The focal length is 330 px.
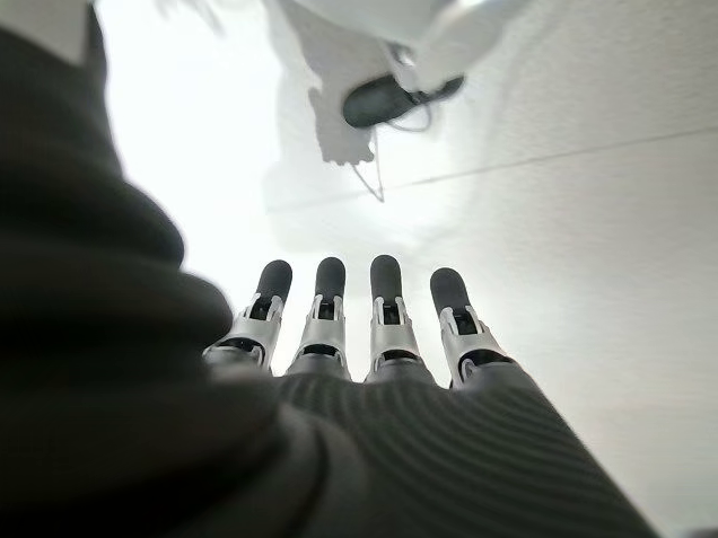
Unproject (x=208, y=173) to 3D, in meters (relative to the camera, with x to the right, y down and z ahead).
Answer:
(-0.240, -0.153, 0.516)

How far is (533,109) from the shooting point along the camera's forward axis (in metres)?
0.47

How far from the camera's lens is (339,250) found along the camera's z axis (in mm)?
539

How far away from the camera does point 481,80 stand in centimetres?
46.1

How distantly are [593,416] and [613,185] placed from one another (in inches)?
14.38

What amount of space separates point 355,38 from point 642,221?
0.46 meters

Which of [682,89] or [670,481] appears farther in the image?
[670,481]

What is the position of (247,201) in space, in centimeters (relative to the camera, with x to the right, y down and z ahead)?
(-17.8, -10.9, 52.5)

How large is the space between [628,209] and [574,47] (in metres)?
0.22

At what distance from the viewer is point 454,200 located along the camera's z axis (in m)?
0.50

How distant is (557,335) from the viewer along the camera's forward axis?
21.39 inches

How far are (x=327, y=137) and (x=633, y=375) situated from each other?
1.922 feet

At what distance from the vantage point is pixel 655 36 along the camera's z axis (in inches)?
16.94

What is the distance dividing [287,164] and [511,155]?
31.8 centimetres

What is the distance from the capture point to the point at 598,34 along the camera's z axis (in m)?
0.44

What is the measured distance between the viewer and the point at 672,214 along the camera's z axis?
0.48 metres

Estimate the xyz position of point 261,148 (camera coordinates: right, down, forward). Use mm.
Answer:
(-149, -184, 502)

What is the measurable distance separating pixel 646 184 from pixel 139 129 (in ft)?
2.40

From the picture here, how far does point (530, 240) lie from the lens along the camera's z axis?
509 mm
